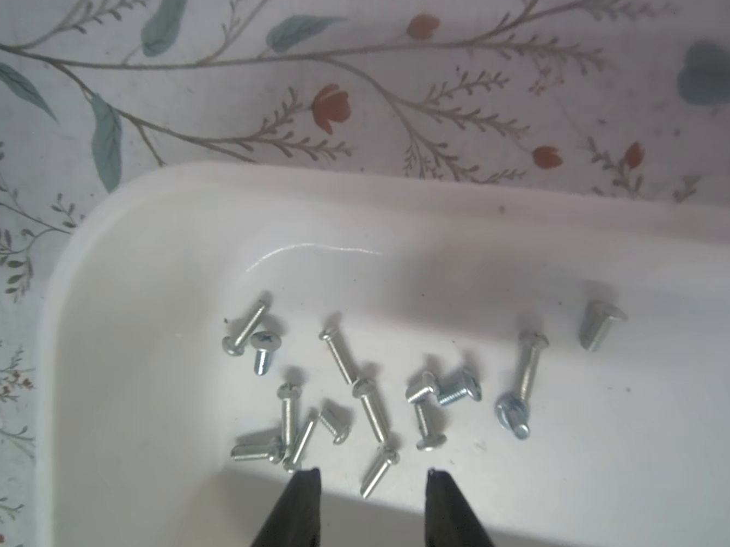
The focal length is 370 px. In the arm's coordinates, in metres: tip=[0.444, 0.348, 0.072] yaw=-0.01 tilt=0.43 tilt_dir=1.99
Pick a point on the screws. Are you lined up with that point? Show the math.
Screws: pixel (369, 406)
Spot straight below the gripper: (397, 410)
Offset right in the picture ≈ -0.011 m
Offset up in the picture ≈ 0.001 m
Picture right, in the arm's axes = (cos(yaw), sin(yaw)) = (cos(-0.01), sin(-0.01)) = (1.000, -0.010)
Picture up, in the arm's axes = (-sin(yaw), cos(yaw)) = (0.010, 1.000)
Move = offset right × picture right + offset up × picture up = -0.011 × (1.000, -0.010) + 0.001 × (0.010, 1.000) = (-0.011, 0.001) m
Target = tip + move = (0.444, 0.348) + (-0.011, 0.001) = (0.433, 0.349) m
Distance to move = √((-0.011)² + 0.001²) = 0.011 m
Lined up (within 0.02 m)? 0.011 < 0.02, so yes
